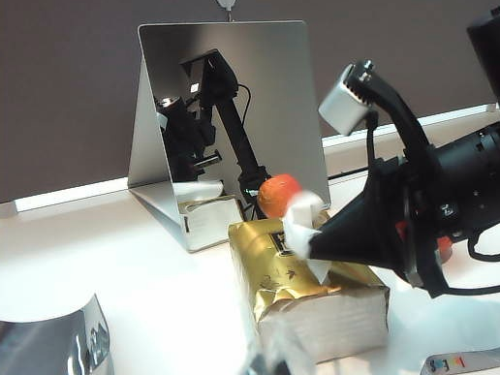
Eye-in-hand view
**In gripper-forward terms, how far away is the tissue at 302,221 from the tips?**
194mm

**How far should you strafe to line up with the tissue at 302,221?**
Right by 2mm

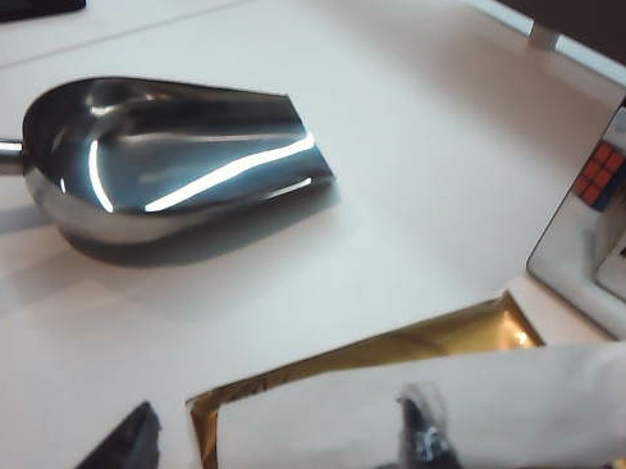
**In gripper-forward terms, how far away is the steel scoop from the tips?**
228mm

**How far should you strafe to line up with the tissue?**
Right by 43mm

